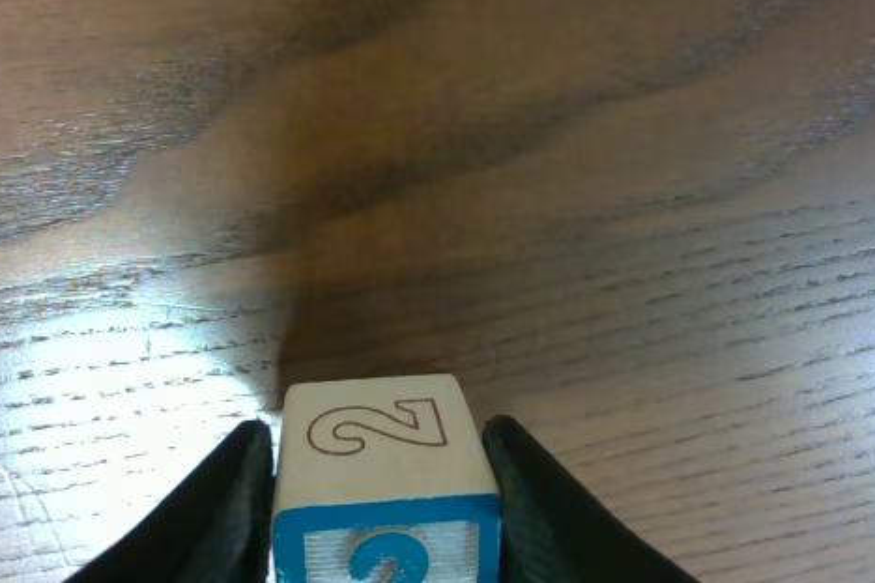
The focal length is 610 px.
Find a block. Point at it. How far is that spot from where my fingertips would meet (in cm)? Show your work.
Where the fingertips would meet: pixel (369, 466), depth ≈ 9.5 cm
Block: pixel (386, 514), depth ≈ 7.6 cm
Ahead = object depth - fingertip depth = 7.6 - 9.5 = -1.9 cm
Right of the fingertips ≈ 0.2 cm
Down from the fingertips ≈ -0.1 cm
Straight-line distance = sqrt(ahead^2 + right^2 + down^2) = sqrt((-1.9)^2 + 0.2^2 + (-0.1)^2) = 1.9 cm
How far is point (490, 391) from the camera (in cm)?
10.7
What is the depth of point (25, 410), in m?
0.102
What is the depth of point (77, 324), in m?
0.098
